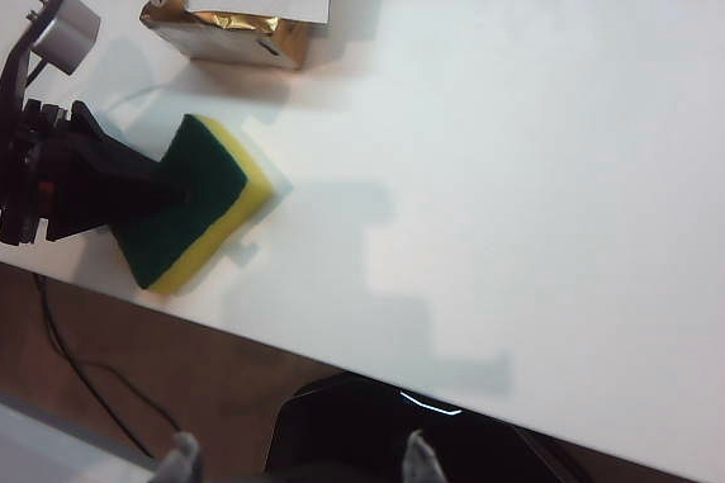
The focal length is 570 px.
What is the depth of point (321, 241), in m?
0.356
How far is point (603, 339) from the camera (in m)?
0.284
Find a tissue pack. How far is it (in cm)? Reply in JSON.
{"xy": [232, 14], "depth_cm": 34.3}
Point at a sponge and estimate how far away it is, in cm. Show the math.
Location: (194, 199)
Endpoints: (126, 259), (241, 143)
Apparent size = √((241 - 126)² + (259 - 143)²) = 163 px
Physical size ≈ 10.8 cm
Depth = focal length × physical size / apparent size = 570 × 10.8 / 163 = 37.8 cm
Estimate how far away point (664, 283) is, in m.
0.278
